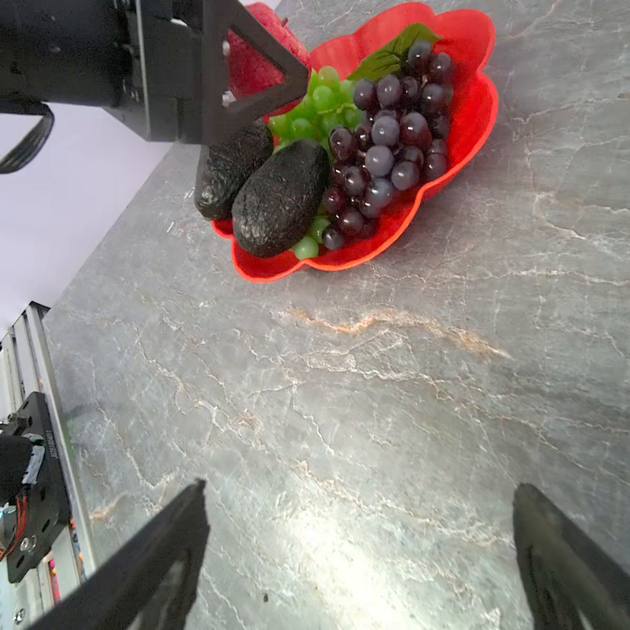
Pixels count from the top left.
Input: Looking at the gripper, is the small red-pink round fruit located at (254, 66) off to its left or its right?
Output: Left
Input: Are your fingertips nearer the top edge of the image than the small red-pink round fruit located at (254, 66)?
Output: No
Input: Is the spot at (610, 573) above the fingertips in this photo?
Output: No
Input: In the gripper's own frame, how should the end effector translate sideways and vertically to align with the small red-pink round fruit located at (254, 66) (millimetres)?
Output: Left 58 mm, then up 110 mm
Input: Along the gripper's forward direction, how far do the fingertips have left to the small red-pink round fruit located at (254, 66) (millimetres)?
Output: About 184 mm
